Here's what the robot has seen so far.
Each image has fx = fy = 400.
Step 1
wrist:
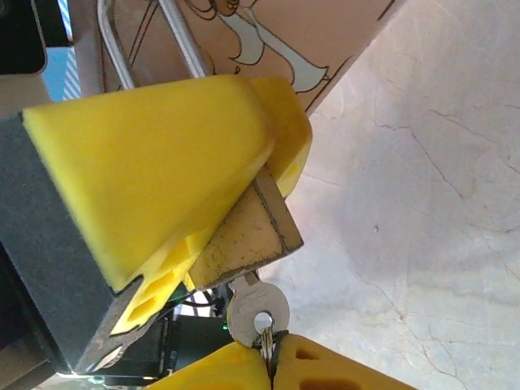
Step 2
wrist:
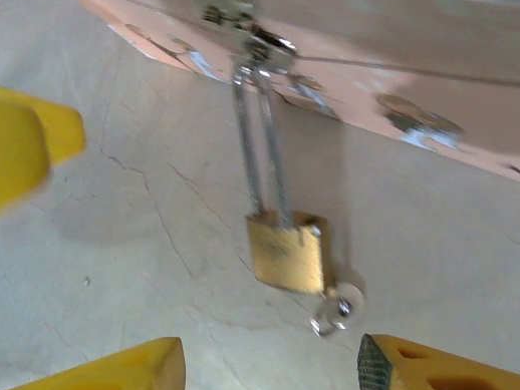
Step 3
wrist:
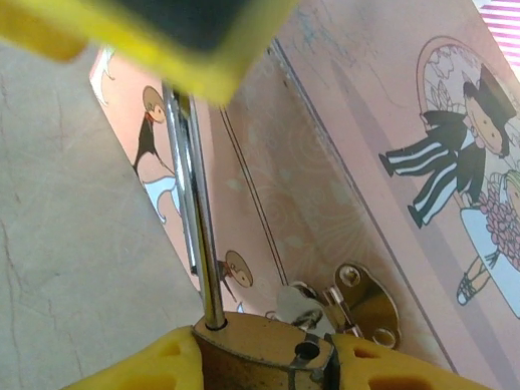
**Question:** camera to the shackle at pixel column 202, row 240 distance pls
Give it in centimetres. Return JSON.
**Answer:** {"answer_cm": 8.4}

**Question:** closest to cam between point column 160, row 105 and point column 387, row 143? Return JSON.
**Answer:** {"answer": "point column 387, row 143"}

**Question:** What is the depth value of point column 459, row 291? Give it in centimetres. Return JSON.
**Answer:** {"answer_cm": 9.6}

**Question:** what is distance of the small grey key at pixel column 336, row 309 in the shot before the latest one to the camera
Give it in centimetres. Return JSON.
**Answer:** {"answer_cm": 13.8}

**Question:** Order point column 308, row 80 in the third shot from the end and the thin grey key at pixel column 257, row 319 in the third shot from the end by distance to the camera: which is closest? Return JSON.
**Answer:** {"answer": "thin grey key at pixel column 257, row 319 in the third shot from the end"}

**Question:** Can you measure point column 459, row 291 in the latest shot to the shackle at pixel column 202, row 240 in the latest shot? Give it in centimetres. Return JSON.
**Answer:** {"answer_cm": 6.5}

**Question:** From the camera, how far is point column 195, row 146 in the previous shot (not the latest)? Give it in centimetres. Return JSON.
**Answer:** {"answer_cm": 18.4}

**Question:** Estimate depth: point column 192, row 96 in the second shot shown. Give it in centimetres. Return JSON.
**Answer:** {"answer_cm": 19.3}

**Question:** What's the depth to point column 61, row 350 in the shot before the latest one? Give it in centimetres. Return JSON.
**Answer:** {"answer_cm": 19.3}

